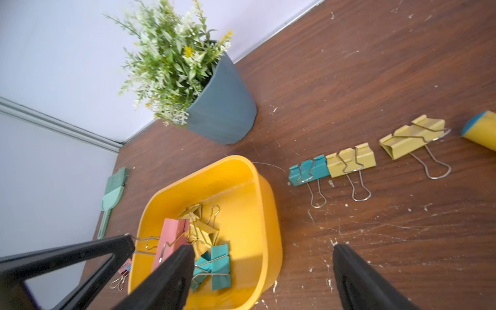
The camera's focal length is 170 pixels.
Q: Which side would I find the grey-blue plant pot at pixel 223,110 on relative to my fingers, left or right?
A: left
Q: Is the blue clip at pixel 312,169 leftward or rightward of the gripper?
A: right
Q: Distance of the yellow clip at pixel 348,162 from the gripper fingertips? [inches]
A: 6.5
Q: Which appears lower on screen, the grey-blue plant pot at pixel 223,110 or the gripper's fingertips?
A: The gripper's fingertips.
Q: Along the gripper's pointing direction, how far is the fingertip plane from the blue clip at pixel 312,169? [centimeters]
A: 13.5
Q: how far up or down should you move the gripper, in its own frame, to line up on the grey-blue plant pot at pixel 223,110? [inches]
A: up 1.2
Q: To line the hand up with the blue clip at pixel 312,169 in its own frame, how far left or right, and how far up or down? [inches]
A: right 2.8, then down 1.1
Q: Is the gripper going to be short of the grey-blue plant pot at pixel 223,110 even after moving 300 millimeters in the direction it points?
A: No.
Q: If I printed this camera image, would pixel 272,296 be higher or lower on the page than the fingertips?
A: Lower.
